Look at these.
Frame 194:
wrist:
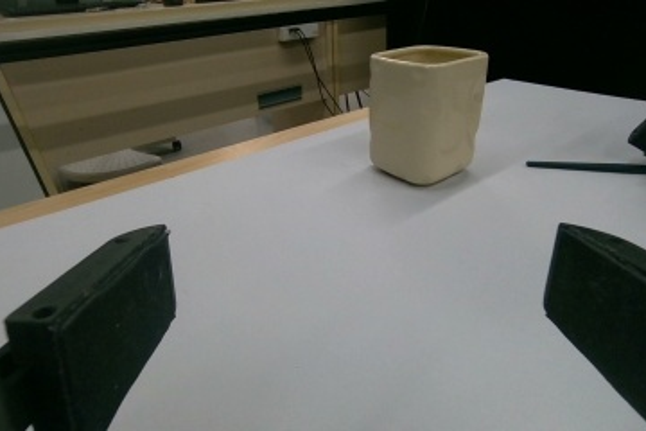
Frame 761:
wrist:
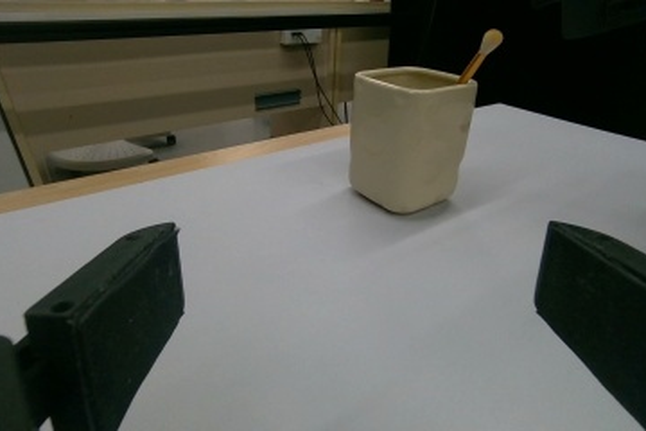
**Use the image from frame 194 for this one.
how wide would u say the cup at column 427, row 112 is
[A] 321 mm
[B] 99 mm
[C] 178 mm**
[B]

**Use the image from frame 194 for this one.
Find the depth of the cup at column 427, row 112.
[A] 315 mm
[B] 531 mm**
[A]

